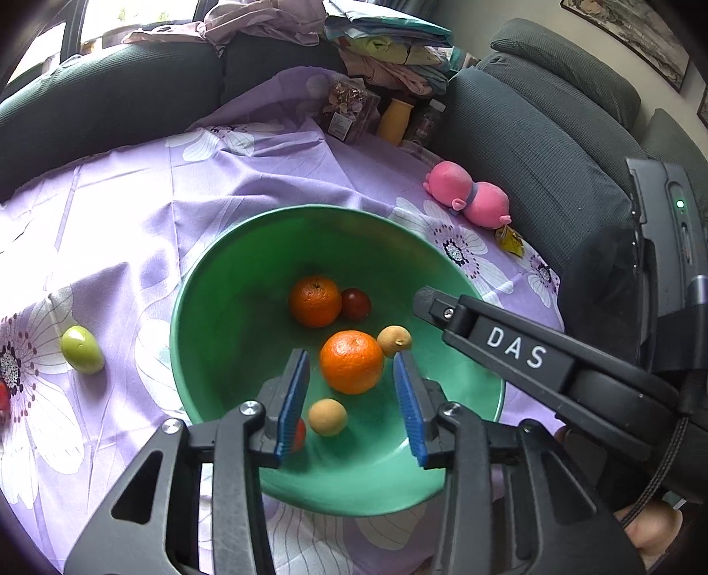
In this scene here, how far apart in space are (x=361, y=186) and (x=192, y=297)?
331 millimetres

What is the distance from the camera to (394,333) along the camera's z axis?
7.28 inches

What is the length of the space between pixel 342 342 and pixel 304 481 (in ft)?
0.313

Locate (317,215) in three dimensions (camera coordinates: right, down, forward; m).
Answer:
(-0.029, -0.057, 0.202)

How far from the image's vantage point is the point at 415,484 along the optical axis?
11.3 centimetres

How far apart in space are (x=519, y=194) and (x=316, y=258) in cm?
52.8

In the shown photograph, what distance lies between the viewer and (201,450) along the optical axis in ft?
0.207

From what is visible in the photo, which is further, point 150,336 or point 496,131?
point 496,131

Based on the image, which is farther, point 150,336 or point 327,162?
point 327,162

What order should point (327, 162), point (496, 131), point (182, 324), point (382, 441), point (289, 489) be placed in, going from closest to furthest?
point (289, 489), point (182, 324), point (382, 441), point (327, 162), point (496, 131)

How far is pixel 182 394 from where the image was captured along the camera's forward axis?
0.091 metres

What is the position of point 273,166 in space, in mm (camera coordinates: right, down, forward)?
(-116, -176, 345)

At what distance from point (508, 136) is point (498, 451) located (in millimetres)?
696

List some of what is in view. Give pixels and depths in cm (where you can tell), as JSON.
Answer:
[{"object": "yellow bottle", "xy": [395, 120], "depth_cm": 56.0}, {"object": "pink plush toy", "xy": [468, 195], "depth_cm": 44.9}, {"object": "green bowl", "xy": [212, 283], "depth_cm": 15.1}, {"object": "dark red fruit", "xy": [355, 304], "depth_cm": 22.6}, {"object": "green fruit", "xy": [82, 350]}]

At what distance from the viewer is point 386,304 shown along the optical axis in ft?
0.790

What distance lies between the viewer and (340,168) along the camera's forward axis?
374 millimetres

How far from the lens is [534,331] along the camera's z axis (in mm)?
61

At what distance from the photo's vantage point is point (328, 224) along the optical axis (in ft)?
0.690
